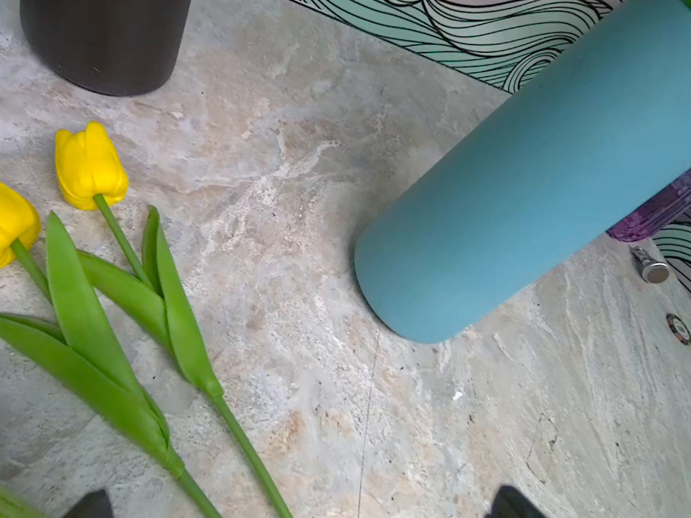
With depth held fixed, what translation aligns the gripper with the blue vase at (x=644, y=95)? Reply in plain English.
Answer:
Jog 5.8 inches right and 2.4 inches up.
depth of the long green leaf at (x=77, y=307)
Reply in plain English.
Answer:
Depth: 7.9 inches.
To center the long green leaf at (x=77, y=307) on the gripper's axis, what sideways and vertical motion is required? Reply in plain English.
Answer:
Go 4.0 inches left and 0.9 inches down.
